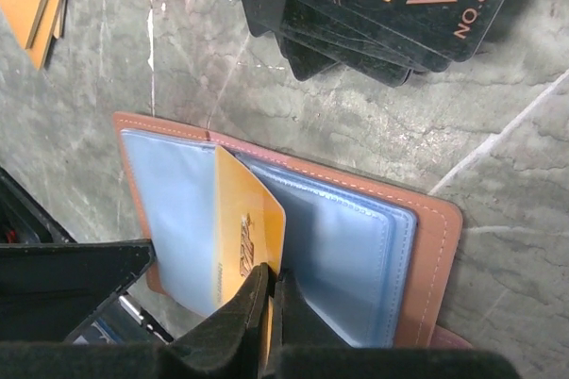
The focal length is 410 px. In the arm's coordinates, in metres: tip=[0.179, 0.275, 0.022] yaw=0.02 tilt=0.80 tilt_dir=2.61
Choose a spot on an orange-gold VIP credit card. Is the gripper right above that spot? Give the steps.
Orange-gold VIP credit card: pixel (251, 216)
Spot straight below the gripper: (298, 260)
Gap right in the picture ~ -0.015 m
Gap up in the picture ~ 0.018 m
Picture right, in the arm's axes = (cos(yaw), sin(yaw)) = (cos(0.02), sin(0.02)) = (1.000, 0.020)
Picture up, in the arm's axes = (-sin(yaw), cos(yaw)) = (-0.020, 1.000)
Move = gap right * picture right + gap up * picture up = -0.015 * (1.000, 0.020) + 0.018 * (-0.020, 1.000) = (-0.015, 0.018) m
New position = tip + move = (0.179, 0.275) + (-0.015, 0.018) = (0.164, 0.293) m
Distance to move = sqrt((-0.015)**2 + 0.018**2) = 0.023 m
Lined up (within 0.02 m)? 0.023 >= 0.02, so no
